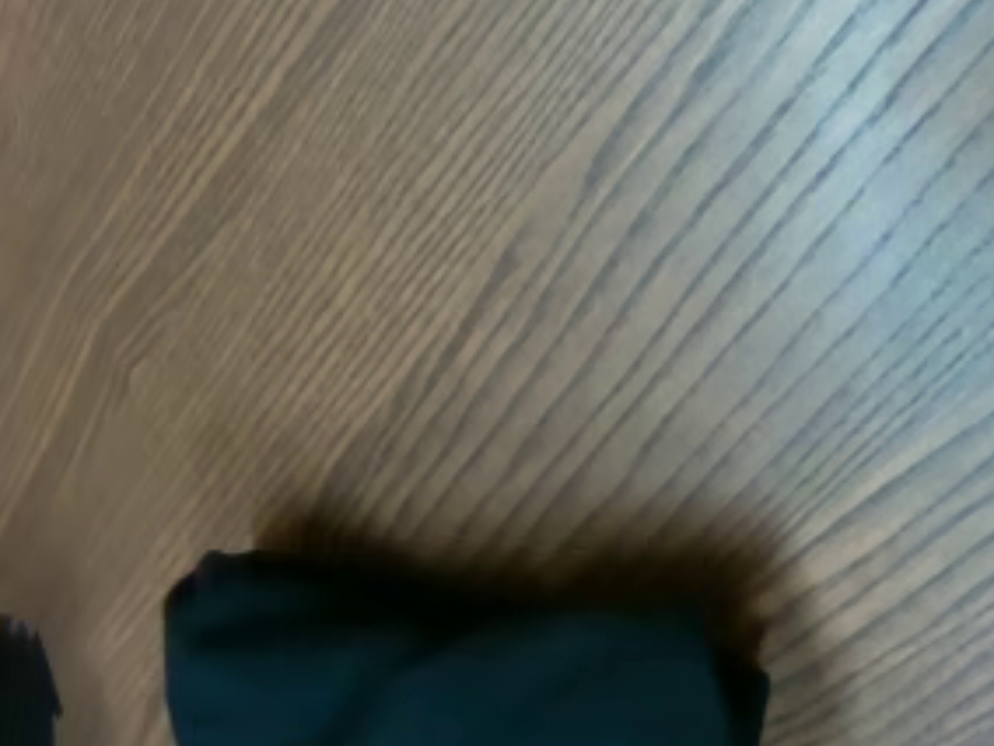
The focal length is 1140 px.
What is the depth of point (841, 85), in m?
0.29
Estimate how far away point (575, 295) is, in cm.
33.4
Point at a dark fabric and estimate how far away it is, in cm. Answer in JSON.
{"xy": [456, 744], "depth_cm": 32.6}
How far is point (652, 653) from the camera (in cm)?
31.0
